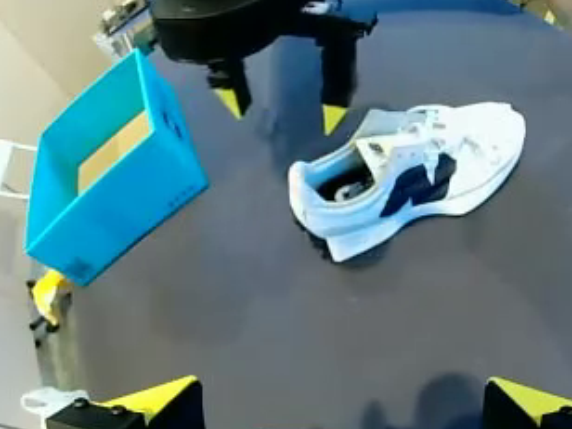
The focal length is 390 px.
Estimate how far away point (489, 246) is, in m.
0.413
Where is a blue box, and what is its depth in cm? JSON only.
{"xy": [78, 231], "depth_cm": 50.2}
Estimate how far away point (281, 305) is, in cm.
45.6
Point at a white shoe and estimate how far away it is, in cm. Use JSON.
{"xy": [426, 160], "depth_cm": 39.2}
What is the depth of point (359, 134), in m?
0.413
